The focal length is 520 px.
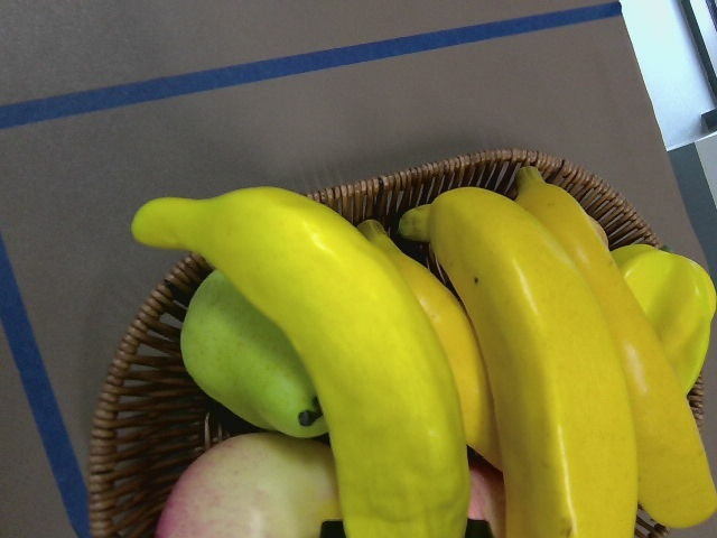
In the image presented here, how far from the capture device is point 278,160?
266 millimetres

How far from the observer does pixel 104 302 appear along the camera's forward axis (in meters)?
0.232

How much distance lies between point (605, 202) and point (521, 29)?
12.7 centimetres

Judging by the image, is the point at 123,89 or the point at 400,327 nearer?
the point at 400,327

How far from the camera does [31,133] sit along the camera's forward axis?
22.9 centimetres

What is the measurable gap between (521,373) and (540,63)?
0.793 ft

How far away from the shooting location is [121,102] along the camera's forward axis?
243 mm

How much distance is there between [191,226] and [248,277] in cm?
2.7

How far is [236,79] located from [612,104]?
9.73 inches

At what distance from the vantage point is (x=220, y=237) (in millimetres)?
148

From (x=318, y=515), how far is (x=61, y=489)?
0.399ft

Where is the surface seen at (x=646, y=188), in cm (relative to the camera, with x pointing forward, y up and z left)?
(35.0, 5.3, -19.5)

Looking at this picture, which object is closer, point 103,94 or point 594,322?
point 594,322

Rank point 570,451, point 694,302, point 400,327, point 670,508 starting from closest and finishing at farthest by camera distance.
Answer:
point 400,327, point 570,451, point 670,508, point 694,302

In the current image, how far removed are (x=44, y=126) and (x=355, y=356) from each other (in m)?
0.192

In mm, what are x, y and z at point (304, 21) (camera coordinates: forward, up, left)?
(278, 132, 29)

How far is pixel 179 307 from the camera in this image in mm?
208

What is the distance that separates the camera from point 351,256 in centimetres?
13.8

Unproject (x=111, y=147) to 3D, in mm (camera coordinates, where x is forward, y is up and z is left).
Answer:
(240, 56, 115)

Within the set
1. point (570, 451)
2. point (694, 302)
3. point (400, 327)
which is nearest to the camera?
point (400, 327)

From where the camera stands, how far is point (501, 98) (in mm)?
316

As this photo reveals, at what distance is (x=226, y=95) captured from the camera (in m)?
0.260

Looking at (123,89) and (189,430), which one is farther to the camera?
(123,89)
